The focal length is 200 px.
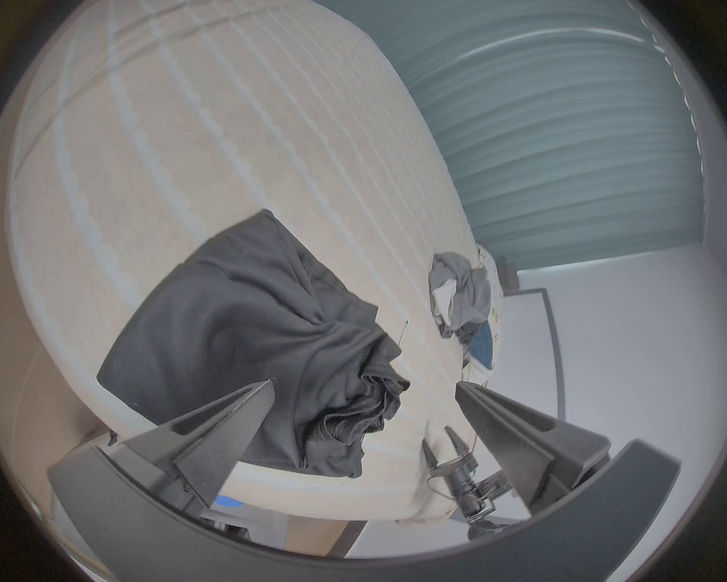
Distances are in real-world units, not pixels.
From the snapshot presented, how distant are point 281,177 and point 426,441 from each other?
23.75 inches

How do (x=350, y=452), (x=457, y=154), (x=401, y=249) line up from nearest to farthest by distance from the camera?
(x=350, y=452) → (x=401, y=249) → (x=457, y=154)

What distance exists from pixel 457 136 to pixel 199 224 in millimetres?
1592

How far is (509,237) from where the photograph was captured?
135.5 centimetres

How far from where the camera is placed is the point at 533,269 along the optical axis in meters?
1.387

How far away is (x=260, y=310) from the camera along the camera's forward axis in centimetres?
15.2

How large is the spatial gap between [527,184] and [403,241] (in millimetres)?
1414

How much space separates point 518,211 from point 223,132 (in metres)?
1.750

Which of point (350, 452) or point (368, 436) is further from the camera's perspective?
point (368, 436)

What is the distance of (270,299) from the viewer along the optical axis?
0.156m

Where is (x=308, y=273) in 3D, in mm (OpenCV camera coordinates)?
(-57, -19, 205)

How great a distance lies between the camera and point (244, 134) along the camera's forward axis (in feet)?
0.550

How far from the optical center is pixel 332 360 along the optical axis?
20.2 centimetres

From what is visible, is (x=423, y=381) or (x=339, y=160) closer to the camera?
(x=339, y=160)

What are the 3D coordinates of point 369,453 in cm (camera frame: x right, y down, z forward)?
(1.1, 25.8, 25.8)

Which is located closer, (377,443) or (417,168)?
(377,443)

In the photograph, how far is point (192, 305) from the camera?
0.118 meters

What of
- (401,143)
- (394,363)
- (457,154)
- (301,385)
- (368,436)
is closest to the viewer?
(301,385)

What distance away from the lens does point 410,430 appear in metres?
0.352

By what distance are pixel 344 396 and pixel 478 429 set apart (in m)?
0.175

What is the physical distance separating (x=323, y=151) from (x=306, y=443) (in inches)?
14.89

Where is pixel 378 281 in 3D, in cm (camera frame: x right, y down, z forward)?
(2.5, -1.6, 32.2)

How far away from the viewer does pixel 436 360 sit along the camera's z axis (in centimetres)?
47.0
